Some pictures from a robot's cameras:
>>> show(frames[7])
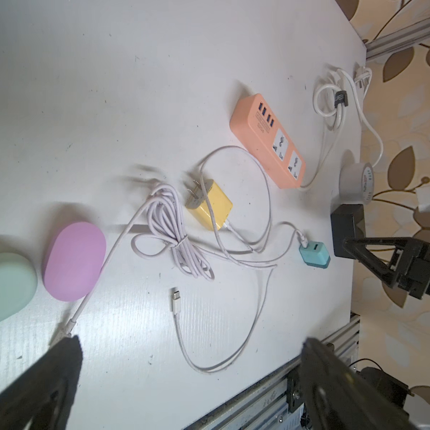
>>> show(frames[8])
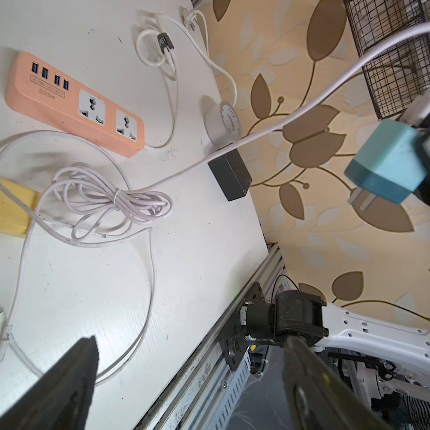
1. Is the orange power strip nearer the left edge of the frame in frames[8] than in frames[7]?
yes
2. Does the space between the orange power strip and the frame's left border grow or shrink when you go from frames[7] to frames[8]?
shrink
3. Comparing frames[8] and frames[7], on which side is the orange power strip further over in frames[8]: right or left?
left
